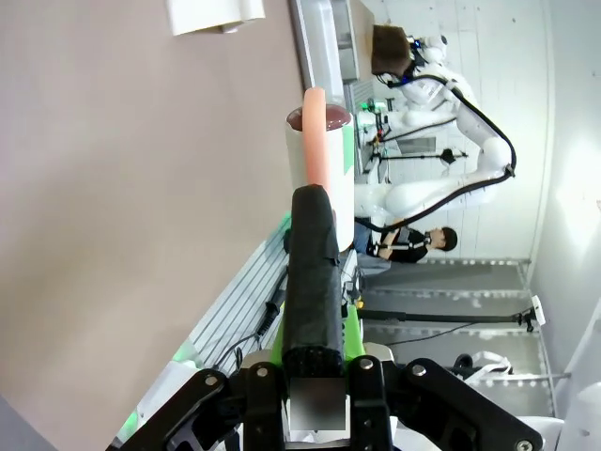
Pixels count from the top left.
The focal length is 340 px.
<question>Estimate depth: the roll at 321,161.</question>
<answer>7.1 inches</answer>
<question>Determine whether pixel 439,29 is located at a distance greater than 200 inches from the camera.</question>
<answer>no</answer>
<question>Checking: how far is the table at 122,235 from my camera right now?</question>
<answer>11.9 inches</answer>
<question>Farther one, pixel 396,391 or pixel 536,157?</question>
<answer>pixel 536,157</answer>
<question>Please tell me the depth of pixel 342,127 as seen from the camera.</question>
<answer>7.3 inches</answer>
